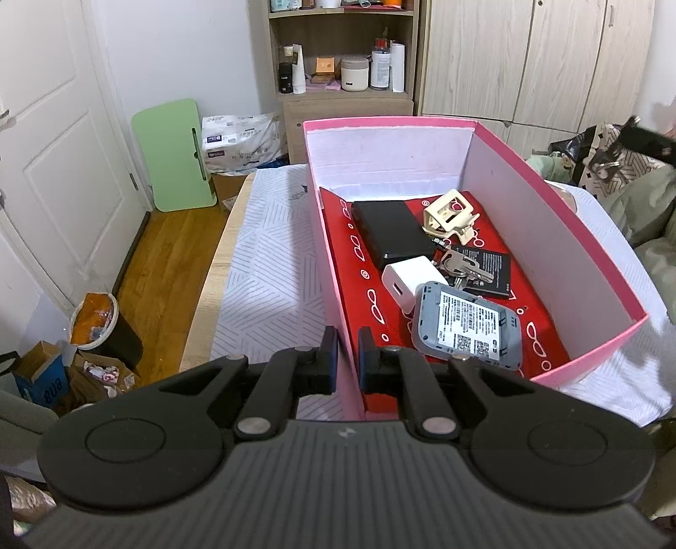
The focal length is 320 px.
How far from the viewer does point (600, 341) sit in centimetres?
17.9

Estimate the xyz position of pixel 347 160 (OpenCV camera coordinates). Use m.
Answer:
(0.003, -0.113, 0.340)

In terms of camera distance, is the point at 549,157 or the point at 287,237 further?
the point at 549,157

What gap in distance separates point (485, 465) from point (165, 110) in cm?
160.6

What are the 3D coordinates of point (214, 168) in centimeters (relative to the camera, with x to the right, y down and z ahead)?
(-55.5, -40.2, 123.1)

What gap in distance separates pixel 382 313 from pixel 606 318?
183mm

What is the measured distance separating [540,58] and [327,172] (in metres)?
1.06

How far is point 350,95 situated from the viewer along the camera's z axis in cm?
98.0

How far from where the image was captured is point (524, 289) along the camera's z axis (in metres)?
0.27

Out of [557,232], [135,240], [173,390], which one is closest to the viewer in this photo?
[173,390]

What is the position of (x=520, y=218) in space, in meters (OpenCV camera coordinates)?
(0.176, -0.044, 0.280)

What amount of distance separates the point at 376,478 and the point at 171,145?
1615 mm

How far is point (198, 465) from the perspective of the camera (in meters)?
0.04

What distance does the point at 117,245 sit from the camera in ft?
3.94

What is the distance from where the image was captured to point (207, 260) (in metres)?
1.28

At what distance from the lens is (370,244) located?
0.954 feet

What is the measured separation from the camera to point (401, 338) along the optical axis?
0.767ft

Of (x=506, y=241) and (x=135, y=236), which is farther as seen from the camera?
(x=135, y=236)

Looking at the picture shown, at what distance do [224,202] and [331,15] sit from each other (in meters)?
0.97

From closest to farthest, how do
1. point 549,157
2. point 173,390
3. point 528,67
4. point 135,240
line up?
point 173,390 < point 528,67 < point 549,157 < point 135,240

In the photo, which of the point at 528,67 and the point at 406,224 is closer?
the point at 406,224

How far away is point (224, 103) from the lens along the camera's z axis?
123.3cm

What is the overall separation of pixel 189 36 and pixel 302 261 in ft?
4.30
